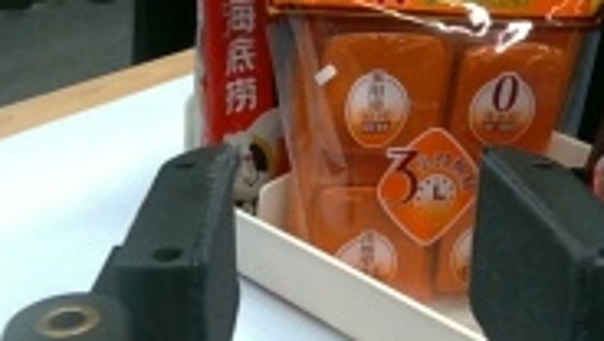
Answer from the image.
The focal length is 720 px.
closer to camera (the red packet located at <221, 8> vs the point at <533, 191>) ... The point at <533, 191>
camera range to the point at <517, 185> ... 3.8 inches
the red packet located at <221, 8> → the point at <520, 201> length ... 10.7 inches
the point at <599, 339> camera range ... 3.1 inches
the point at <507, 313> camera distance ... 3.8 inches
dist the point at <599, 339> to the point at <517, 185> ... 1.0 inches
